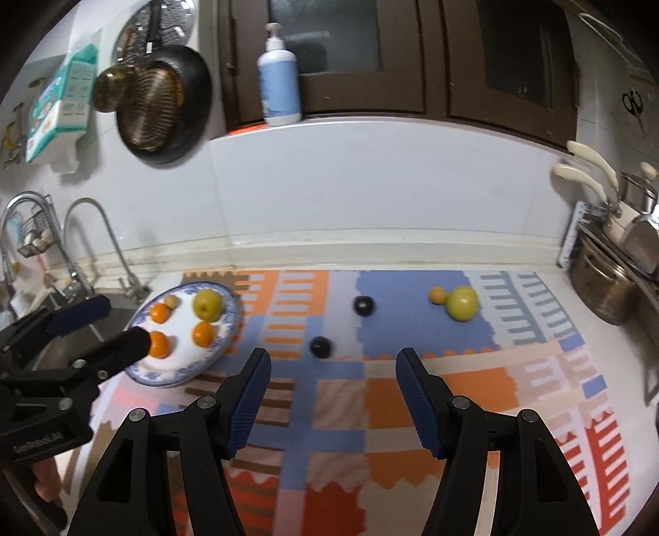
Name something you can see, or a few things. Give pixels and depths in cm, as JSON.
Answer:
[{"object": "yellow-green apple", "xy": [208, 304], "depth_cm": 33.5}, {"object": "small tan fruit", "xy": [172, 301], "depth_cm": 37.4}, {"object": "blue-and-white plate", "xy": [229, 330], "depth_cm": 32.6}, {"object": "small orange fruit", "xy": [438, 295], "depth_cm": 35.0}, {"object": "green apple", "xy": [462, 304], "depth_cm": 31.2}]

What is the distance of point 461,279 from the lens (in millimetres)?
400

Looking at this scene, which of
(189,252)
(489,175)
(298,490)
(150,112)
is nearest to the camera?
(298,490)

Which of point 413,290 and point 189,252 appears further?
point 189,252

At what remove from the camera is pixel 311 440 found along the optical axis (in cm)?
21.7

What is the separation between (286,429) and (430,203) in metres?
0.395

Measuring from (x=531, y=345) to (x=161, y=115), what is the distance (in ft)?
2.161

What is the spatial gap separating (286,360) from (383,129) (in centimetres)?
35.4

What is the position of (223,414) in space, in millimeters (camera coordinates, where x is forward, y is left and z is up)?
(71, 37, -43)

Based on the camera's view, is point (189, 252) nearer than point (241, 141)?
No

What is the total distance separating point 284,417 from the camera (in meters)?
0.237

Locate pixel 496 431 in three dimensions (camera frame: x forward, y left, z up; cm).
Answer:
(6.1, -5.4, -4.9)

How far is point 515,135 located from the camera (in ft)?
1.100

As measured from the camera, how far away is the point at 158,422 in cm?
6.2

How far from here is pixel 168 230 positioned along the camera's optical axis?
1.467ft

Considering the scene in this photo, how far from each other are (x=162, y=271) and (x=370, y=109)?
21.66 inches

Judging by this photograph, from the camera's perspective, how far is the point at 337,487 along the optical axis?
0.575 feet

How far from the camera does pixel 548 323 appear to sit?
0.298m
